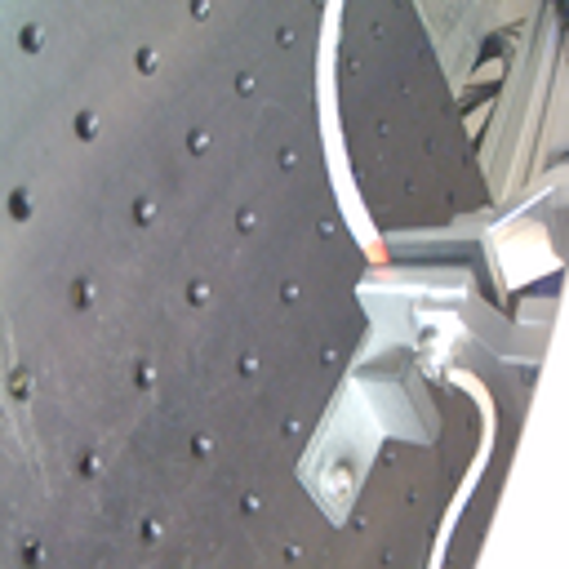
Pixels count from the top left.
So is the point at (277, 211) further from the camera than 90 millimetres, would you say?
Yes.
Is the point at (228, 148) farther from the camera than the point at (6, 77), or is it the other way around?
The point at (228, 148).
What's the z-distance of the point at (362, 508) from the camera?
183 millimetres.
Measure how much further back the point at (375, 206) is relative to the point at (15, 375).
81 millimetres.
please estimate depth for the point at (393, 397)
165 millimetres.
